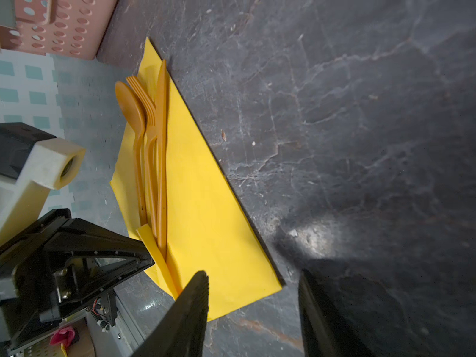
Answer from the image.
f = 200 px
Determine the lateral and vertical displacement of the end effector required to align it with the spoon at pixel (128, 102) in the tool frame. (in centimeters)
11.0 centimeters to the left, then 5.8 centimeters up.
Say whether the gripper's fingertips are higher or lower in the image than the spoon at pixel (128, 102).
Lower.
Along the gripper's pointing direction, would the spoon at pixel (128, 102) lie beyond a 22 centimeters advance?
No.
